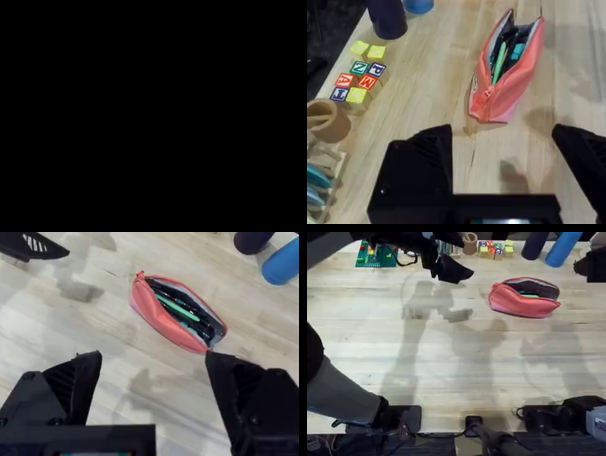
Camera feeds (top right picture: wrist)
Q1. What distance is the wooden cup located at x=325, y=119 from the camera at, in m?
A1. 0.36 m

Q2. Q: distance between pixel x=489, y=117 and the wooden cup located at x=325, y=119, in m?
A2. 0.27 m

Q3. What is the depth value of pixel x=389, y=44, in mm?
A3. 498 mm

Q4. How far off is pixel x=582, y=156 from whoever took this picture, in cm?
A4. 17 cm

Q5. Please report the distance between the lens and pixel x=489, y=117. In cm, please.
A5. 39 cm

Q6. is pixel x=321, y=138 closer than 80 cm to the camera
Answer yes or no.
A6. Yes

